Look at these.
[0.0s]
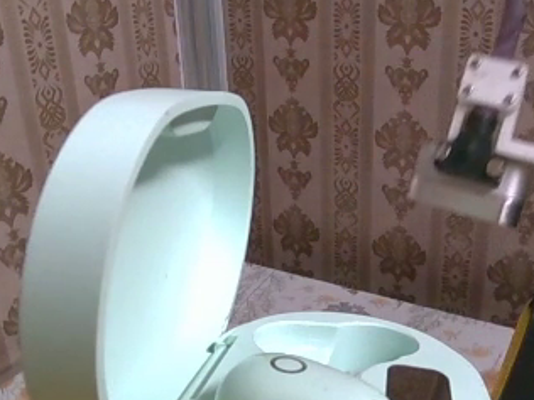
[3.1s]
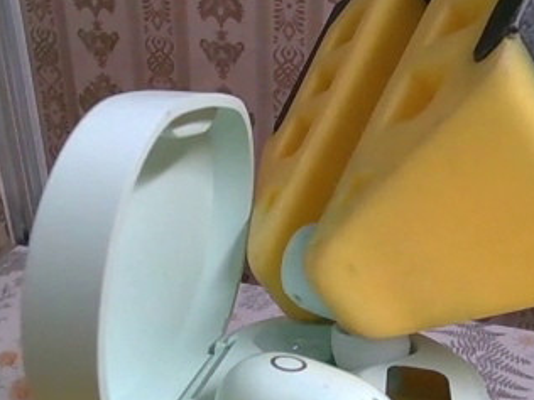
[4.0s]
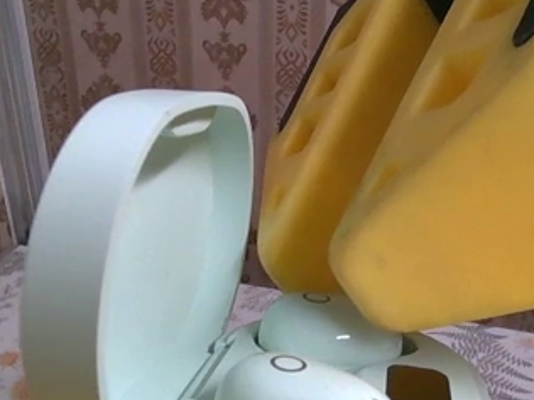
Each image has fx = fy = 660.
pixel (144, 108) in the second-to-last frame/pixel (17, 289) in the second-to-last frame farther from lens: Pixel (17, 289) in the second-to-last frame.
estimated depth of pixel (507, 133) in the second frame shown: 7cm.
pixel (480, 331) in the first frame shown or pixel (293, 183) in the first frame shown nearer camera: Pixel (480, 331) in the first frame shown.
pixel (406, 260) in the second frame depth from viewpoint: 8cm.
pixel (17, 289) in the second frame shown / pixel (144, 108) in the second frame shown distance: 67cm.
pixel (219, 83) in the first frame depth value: 83cm.
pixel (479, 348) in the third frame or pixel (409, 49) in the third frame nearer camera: Pixel (409, 49) in the third frame.
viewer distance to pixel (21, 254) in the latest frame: 77cm.
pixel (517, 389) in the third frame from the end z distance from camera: 20cm.
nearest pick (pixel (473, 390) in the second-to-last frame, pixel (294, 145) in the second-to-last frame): Pixel (473, 390) in the second-to-last frame.
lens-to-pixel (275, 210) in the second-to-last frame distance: 10cm.
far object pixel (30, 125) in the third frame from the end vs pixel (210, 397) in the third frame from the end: Pixel (30, 125) in the third frame from the end.
